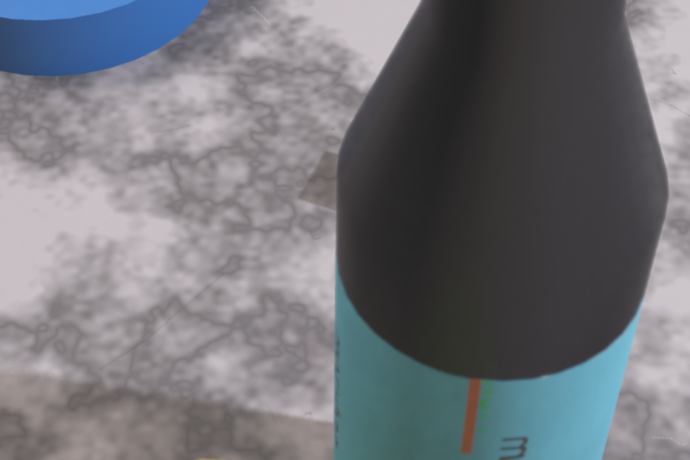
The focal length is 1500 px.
larger camera distance the point at <317, 392> or the point at <386, 49>: the point at <386, 49>
camera depth of the point at <507, 431>: 0.28 m
distance the point at <268, 406> to the point at <384, 166>: 0.16 m
measured distance the point at <530, 348> to the point at <507, 431>: 0.03 m
nearest pick (the point at <384, 166>, the point at <268, 406>): the point at <384, 166>
the point at <519, 282> camera distance: 0.25 m
the point at <530, 348> depth value: 0.26 m
